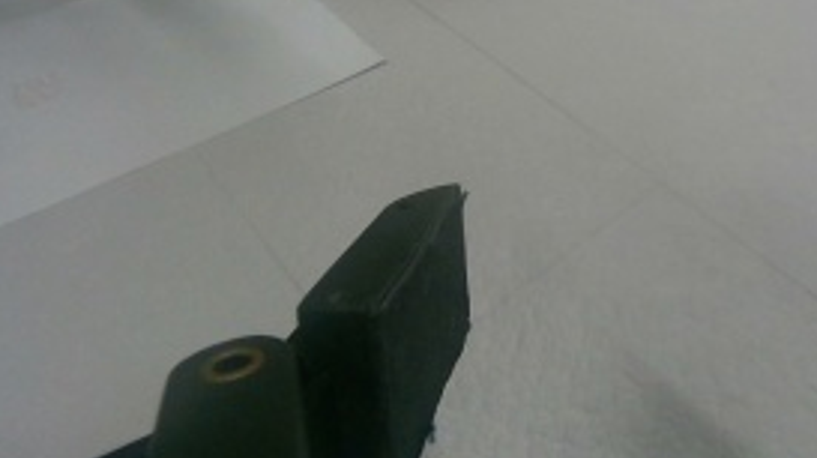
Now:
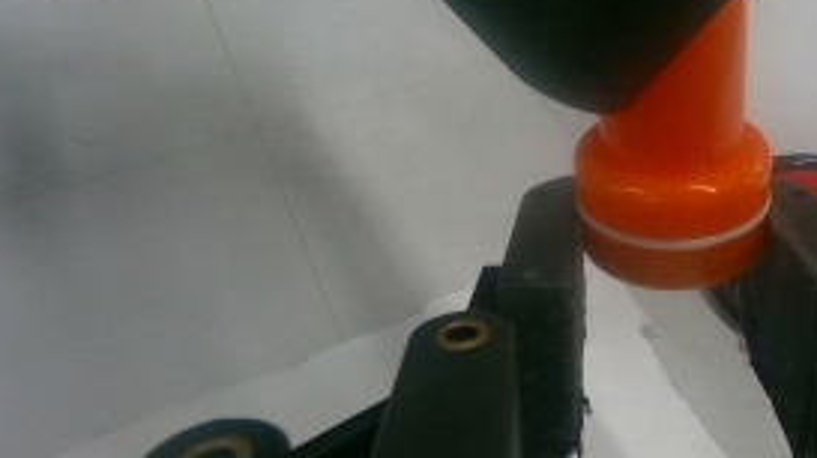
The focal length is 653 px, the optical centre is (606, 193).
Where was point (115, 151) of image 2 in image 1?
out of view
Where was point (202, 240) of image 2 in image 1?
out of view
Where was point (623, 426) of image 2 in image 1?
[272, 12]
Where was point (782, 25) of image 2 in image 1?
out of view
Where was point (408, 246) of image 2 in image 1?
out of view
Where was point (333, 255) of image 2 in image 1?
out of view
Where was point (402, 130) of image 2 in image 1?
out of view
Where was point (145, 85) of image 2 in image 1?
out of view
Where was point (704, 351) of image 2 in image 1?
out of view
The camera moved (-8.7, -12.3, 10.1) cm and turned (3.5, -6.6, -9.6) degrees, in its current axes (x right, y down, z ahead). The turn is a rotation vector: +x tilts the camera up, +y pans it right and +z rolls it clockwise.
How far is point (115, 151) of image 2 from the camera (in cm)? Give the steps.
Match in image 1: out of view, so can't triangulate
Depth by eye ~ 20.4 cm
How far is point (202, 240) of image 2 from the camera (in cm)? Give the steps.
Match in image 1: out of view, so can't triangulate
Depth by eye ~ 18.2 cm
